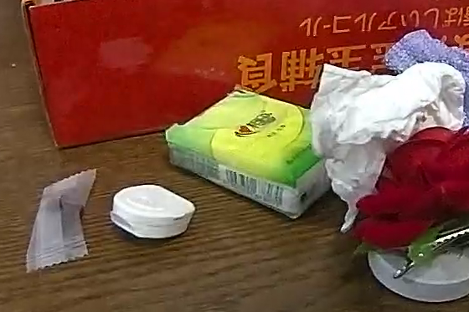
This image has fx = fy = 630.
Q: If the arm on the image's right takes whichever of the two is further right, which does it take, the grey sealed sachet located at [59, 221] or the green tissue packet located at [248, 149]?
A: the green tissue packet
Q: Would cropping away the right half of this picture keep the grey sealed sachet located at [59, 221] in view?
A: yes
